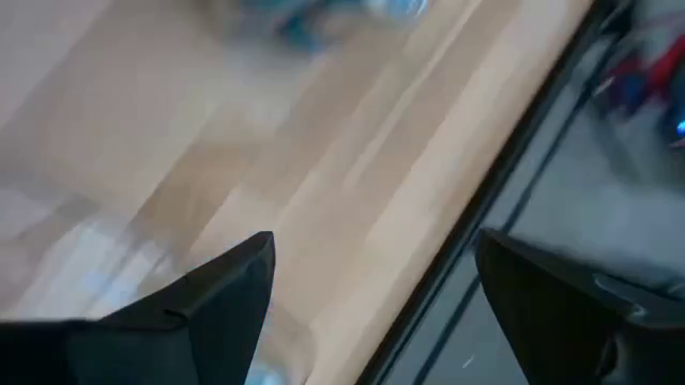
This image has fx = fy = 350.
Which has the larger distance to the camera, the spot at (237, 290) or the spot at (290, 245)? spot at (290, 245)
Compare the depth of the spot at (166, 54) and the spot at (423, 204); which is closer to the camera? spot at (166, 54)
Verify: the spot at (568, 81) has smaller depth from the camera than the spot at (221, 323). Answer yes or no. No
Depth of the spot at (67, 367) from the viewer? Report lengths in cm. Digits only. 3.7
